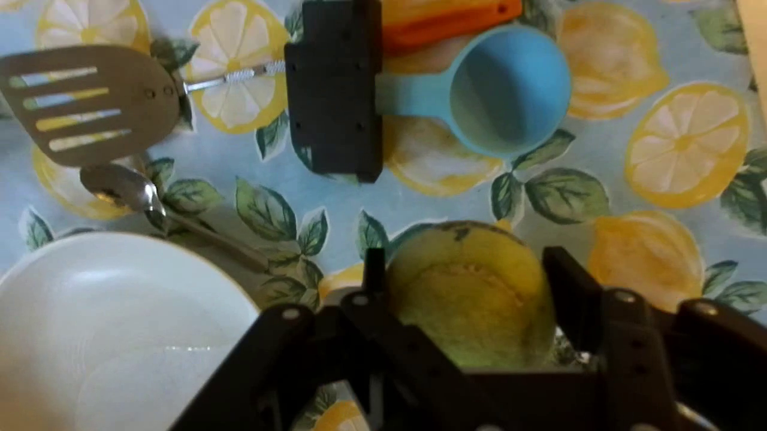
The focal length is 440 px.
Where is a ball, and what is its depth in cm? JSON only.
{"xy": [471, 305], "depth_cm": 13.8}
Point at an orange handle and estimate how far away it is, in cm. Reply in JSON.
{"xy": [449, 23], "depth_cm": 26.0}
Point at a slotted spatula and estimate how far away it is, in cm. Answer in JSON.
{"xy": [96, 102], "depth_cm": 27.1}
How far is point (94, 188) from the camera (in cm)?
28.1
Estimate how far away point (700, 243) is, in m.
0.292
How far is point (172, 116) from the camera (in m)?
0.287
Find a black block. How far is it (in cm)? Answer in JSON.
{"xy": [335, 90], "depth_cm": 23.2}
